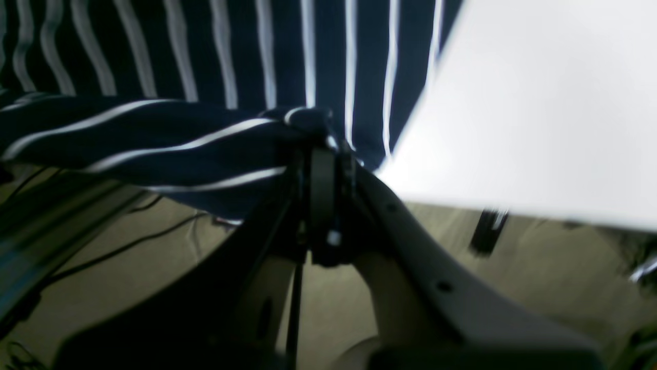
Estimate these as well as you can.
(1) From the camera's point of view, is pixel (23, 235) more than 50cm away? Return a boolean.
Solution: False
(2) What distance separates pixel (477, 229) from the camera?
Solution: ~113.8cm.
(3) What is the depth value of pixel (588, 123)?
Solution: ~21.9cm.
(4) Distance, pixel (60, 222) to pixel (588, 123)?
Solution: ~49.7cm.
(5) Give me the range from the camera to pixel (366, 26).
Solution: ~18.2cm.
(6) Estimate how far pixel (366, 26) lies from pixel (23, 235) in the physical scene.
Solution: ~34.6cm.
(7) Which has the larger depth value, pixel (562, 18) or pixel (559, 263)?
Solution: Pixel (559, 263).
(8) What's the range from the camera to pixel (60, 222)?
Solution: ~28.9cm.
